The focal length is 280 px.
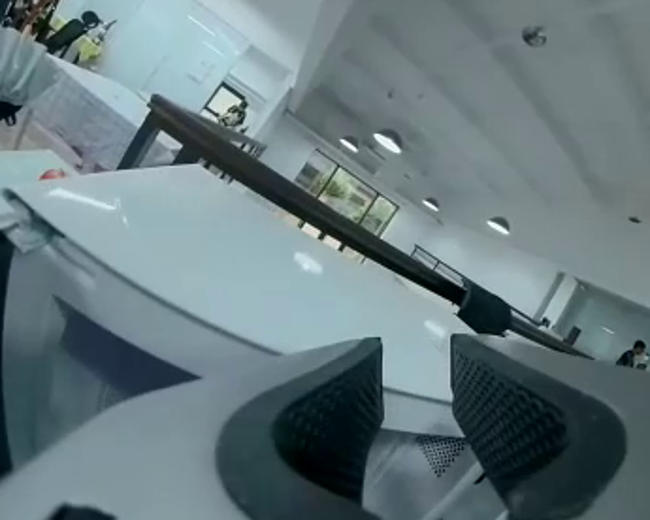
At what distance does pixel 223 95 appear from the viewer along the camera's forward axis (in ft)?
13.73

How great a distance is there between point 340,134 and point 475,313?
558.1cm

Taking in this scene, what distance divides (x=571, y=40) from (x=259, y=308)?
3249 mm

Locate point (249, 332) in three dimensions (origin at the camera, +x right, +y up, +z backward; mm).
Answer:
(-32, -31, -125)

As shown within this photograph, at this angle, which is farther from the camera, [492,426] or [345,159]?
[345,159]

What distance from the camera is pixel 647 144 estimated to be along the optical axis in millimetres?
1645

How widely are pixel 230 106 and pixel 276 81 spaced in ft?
2.79

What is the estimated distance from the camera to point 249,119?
444.8cm

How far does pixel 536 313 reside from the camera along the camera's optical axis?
462.0 cm

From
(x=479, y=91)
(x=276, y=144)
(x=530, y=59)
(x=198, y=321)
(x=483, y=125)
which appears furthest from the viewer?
(x=276, y=144)

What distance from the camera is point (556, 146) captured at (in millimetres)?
2835

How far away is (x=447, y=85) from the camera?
3286 millimetres

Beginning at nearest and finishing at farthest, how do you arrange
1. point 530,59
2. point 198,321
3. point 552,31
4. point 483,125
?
point 198,321, point 552,31, point 530,59, point 483,125

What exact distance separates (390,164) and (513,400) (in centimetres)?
636.3

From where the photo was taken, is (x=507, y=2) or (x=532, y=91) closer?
(x=507, y=2)

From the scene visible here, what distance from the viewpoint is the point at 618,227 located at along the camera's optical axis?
3108 mm

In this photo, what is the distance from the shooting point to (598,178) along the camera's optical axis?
2.73m

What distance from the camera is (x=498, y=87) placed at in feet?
8.81

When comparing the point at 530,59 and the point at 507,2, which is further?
the point at 530,59

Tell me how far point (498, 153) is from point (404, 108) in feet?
6.12

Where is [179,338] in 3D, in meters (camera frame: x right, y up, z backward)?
(-0.056, -0.030, -0.111)

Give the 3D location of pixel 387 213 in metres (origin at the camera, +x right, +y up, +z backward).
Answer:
(1.356, 1.016, -6.175)

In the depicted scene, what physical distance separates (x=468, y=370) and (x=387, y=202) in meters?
6.33
